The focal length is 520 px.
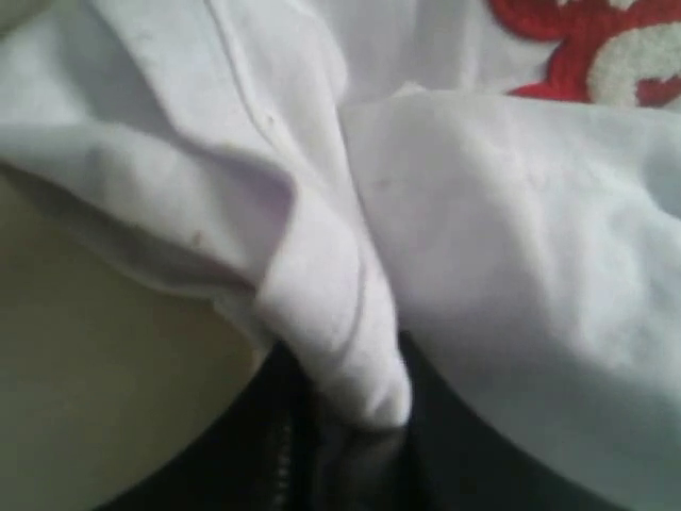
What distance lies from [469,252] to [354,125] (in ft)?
0.168

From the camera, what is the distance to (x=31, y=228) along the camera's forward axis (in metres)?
0.126

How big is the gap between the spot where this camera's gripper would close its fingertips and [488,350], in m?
0.039

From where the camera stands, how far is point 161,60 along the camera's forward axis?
0.133 meters

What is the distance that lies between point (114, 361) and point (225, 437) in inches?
2.39

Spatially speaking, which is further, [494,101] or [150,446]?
[494,101]

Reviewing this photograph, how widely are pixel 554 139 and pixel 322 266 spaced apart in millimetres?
98

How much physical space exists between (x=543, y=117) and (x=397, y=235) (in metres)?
0.067

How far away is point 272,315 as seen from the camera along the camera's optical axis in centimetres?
10.0

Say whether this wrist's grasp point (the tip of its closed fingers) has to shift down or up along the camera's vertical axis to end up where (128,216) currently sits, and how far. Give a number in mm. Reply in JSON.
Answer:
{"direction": "up", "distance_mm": 35}

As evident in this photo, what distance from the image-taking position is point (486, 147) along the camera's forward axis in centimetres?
15.4

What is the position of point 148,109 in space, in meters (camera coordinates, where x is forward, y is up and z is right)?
(0.131, 0.030, -0.047)

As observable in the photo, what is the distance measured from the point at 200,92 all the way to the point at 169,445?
8.6 centimetres

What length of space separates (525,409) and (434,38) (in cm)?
11.5

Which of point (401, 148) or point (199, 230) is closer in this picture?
point (199, 230)

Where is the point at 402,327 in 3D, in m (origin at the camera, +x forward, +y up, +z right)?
(0.130, -0.024, 0.016)

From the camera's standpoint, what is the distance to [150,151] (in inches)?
4.95

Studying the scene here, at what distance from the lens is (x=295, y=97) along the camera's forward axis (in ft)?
0.483

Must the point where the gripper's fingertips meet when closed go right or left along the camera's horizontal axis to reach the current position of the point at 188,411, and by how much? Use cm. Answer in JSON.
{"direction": "left", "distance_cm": 3.7}

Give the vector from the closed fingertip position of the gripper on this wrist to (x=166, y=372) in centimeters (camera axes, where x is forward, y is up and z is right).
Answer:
(0.7, -0.2, -4.3)

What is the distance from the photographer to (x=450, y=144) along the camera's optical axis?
0.501 feet

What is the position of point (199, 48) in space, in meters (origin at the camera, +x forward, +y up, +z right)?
(0.139, 0.048, -0.037)

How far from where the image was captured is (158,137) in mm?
129

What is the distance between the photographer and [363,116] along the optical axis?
0.159 metres
